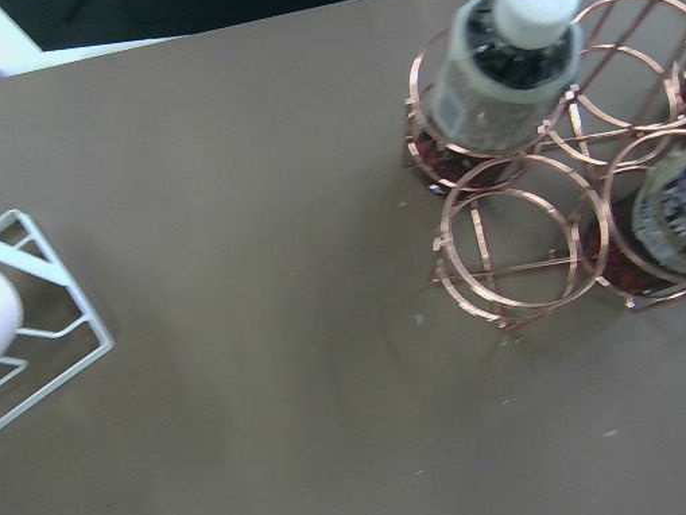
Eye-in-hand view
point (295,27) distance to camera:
19.8 inches
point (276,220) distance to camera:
18.5 inches
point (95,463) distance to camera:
17.2 inches
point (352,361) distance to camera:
17.4 inches
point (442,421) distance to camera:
16.9 inches
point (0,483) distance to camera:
17.2 inches
